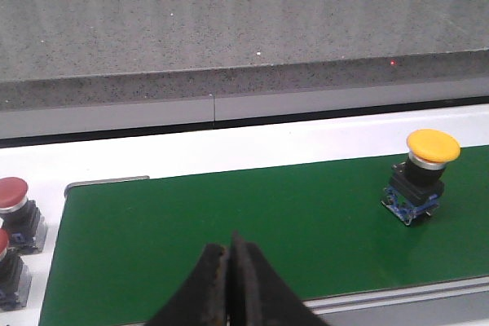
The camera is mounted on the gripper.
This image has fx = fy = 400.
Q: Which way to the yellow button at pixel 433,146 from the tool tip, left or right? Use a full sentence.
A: Horizontally, the yellow button at pixel 433,146 is offset from the gripper to the right.
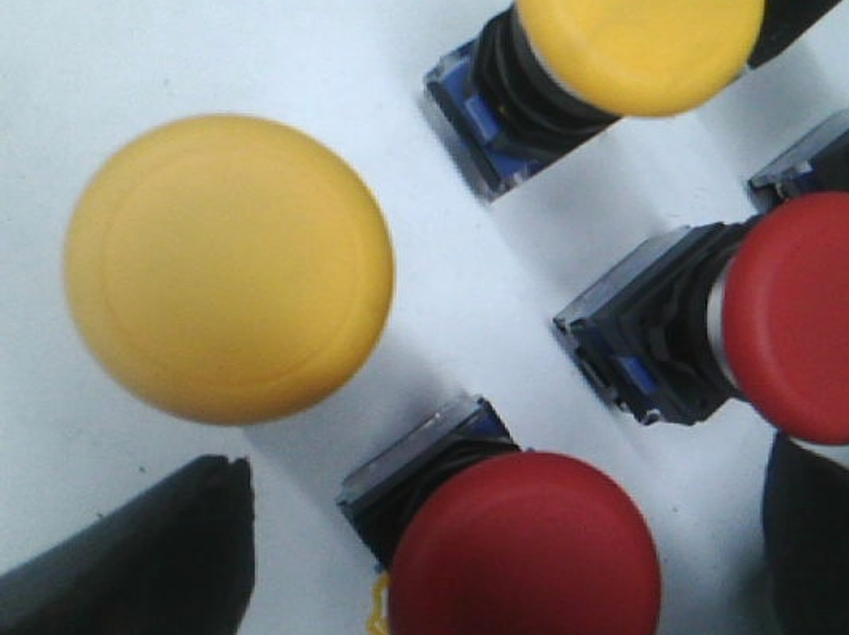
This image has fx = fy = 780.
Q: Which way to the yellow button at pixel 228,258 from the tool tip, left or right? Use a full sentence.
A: Horizontally, the yellow button at pixel 228,258 is offset from the gripper to the left.
